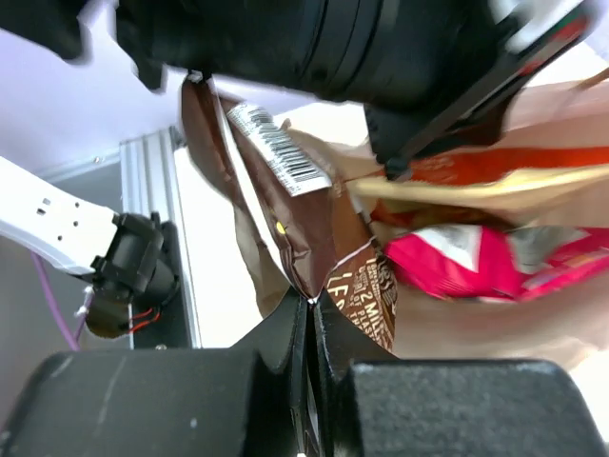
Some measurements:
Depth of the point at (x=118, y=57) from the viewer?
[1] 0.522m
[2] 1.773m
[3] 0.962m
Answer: [1]
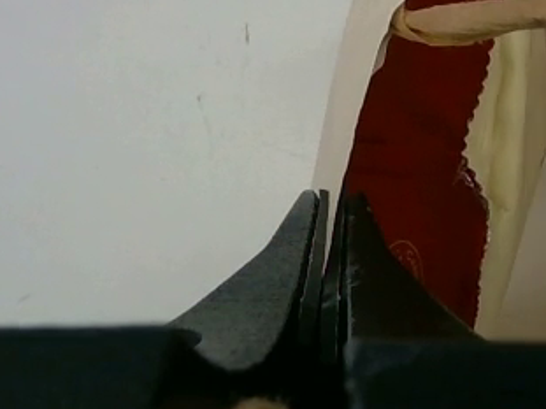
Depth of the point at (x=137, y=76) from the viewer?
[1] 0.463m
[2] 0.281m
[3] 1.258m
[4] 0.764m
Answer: [1]
